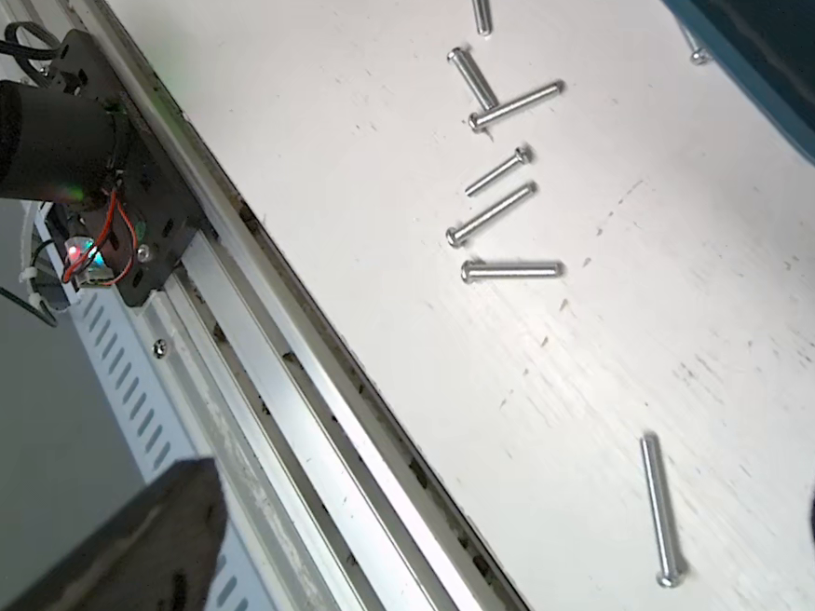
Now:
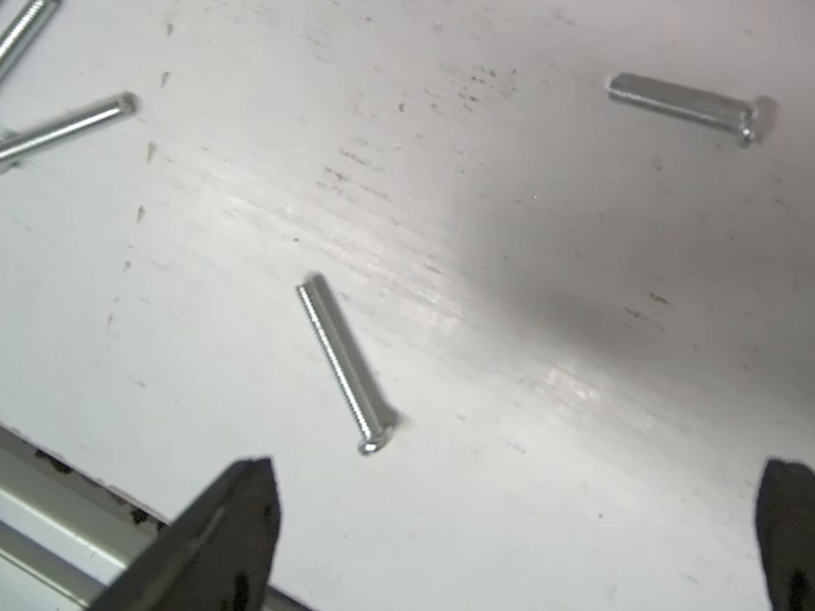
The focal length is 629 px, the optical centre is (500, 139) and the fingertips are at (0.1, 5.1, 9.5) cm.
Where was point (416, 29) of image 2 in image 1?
[776, 294]
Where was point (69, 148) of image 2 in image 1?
[513, 283]
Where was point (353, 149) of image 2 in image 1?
[705, 359]
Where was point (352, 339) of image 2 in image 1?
[668, 493]
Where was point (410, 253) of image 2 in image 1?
[729, 451]
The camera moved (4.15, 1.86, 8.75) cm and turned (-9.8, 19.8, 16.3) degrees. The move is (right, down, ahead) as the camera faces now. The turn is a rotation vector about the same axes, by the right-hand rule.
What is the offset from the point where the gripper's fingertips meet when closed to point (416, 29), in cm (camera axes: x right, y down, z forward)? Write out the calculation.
In image 1: (776, 294)
Lens distortion: small
Corrected for the turn = (776, 294) rotated by (9.8, -19.8, -16.3) degrees = (556, 130)
Disparity in x = 556 - 416 = 140 px
Pixels from centre = 556 - 500 = 56 px
Depth = (focal length * move right - pixels from centre * move ahead) / disparity = (629 * 4.15 - 56 * 8.75) / 140 = (2610.35 - 490) / 140 = 2120.35 / 140 = 15.1 cm
Right of the camera = (x - centre x) * depth / focal length = (416 - 500) * 15.1 / 629 = -2.0 cm
Down from the camera = (y - centre y) * depth / focal length = (29 - 139) * 15.1 / 629 = -2.6 cm
From the fingertips = (right, down, depth) - fingertips = (-2.0, -2.6, 15.1) - (0.1, 5.1, 9.5) = (-2.1, -7.7, 5.6) cm
Would the fingertips close on that exact spot? no
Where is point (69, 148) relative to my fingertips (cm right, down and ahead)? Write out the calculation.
In image 1: (513, 283)
Lens distortion: small
Corrected for the turn = (513, 283) rotated by (9.8, -19.8, -16.3) degrees = (320, 199)
Disparity in x = 320 - 69 = 251 px
Pixels from centre = 320 - 500 = -180 px
Depth = (focal length * move right - pixels from centre * move ahead) / disparity = (629 * 4.15 - (-180) * 8.75) / 251 = (2610.35 - (-1575)) / 251 = 4185.35 / 251 = 16.7 cm
Right of the camera = (x - centre x) * depth / focal length = (69 - 500) * 16.7 / 629 = -11.4 cm
Down from the camera = (y - centre y) * depth / focal length = (148 - 139) * 16.7 / 629 = 0.2 cm
From the fingertips = (right, down, depth) - fingertips = (-11.4, 0.2, 16.7) - (0.1, 5.1, 9.5) = (-11.5, -4.9, 7.2) cm
Would the fingertips close on that exact spot? no
